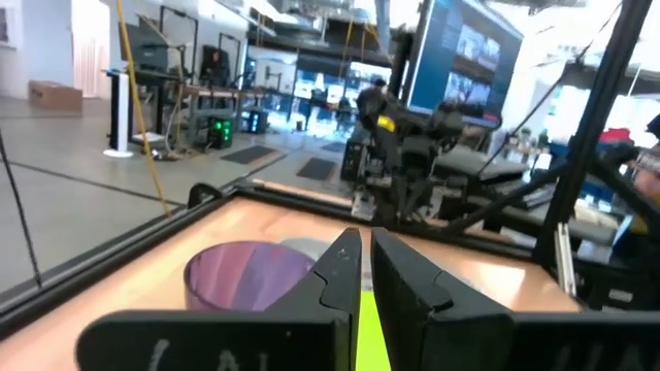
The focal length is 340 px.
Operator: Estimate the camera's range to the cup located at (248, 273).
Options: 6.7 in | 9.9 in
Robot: 9.9 in
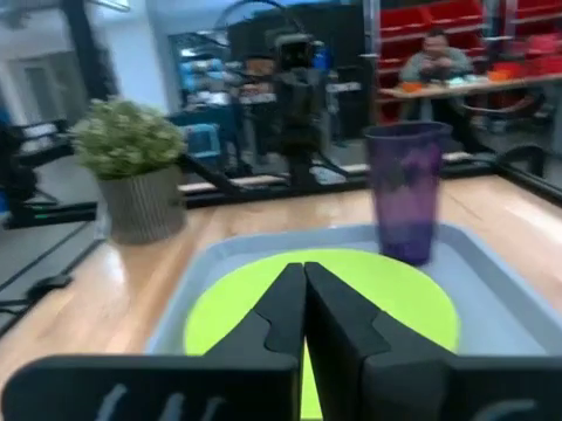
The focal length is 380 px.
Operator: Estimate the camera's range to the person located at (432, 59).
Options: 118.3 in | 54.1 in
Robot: 118.3 in
